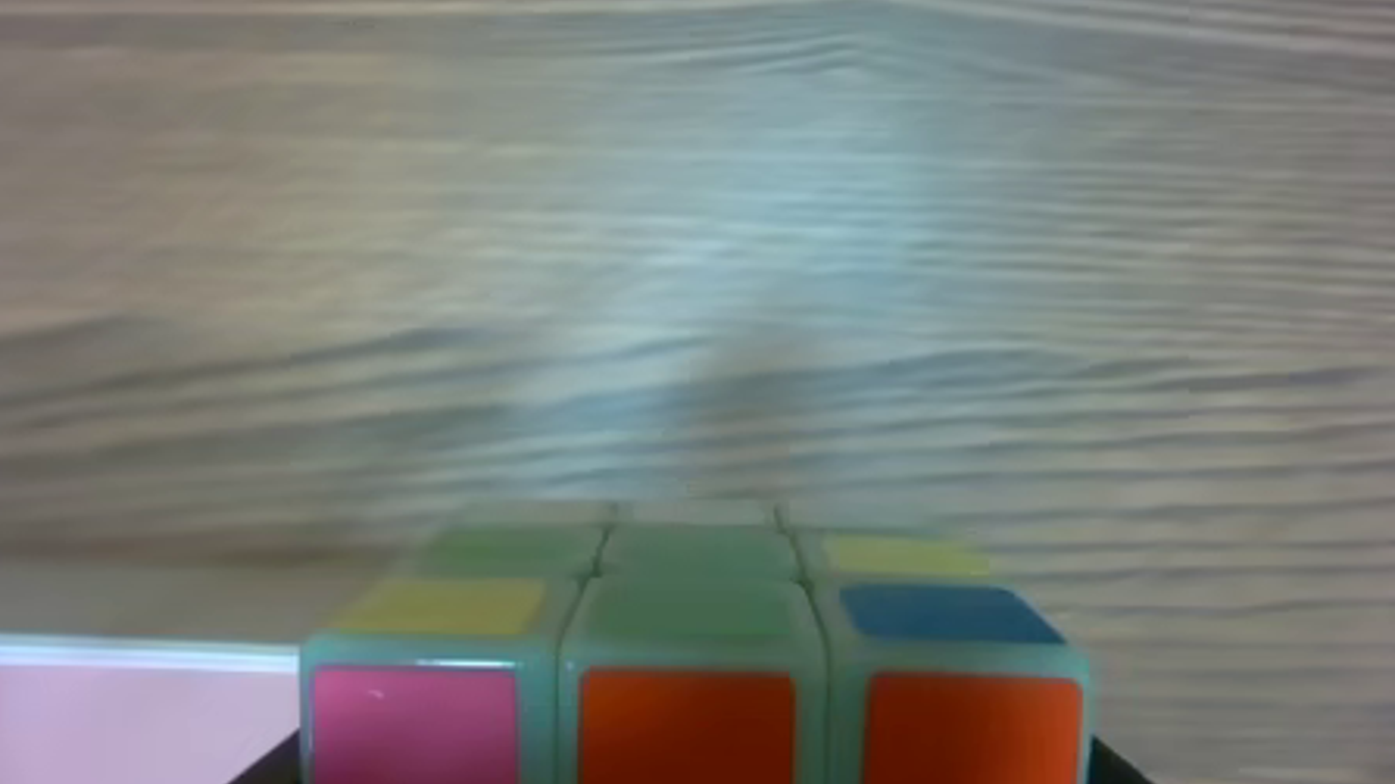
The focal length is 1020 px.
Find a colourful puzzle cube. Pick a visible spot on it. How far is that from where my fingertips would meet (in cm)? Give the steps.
Where the fingertips would meet: at (678, 759), depth ~ 9.5 cm
Colourful puzzle cube: at (956, 676), depth ~ 6.8 cm
Ahead = object depth - fingertip depth = 6.8 - 9.5 = -2.7 cm
Right of the fingertips ~ 1.9 cm
Down from the fingertips ~ -1.5 cm
Straight-line distance = sqrt(ahead**2 + right**2 + down**2) = sqrt((-2.7)**2 + 1.9**2 + (-1.5)**2) = 3.6 cm
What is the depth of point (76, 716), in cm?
31.5
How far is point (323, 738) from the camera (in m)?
0.070
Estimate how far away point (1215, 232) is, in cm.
29.0
